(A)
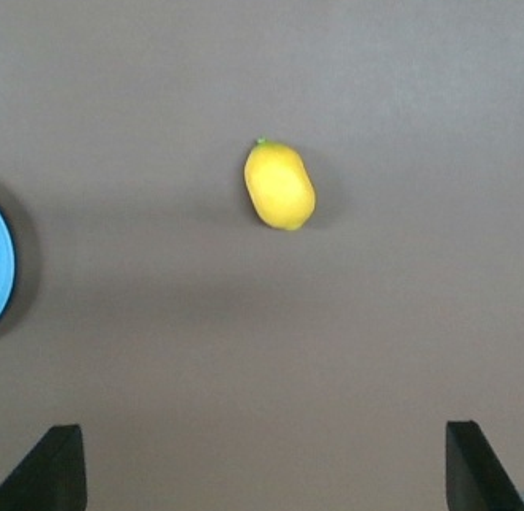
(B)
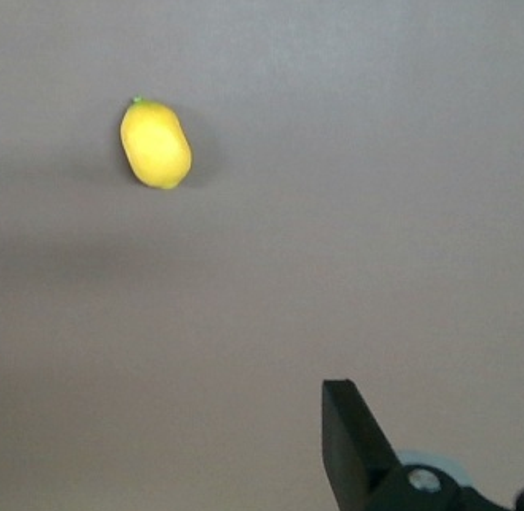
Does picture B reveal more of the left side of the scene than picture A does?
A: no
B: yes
A
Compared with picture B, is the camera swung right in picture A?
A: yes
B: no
B
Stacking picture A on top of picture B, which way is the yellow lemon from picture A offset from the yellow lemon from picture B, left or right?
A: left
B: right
B
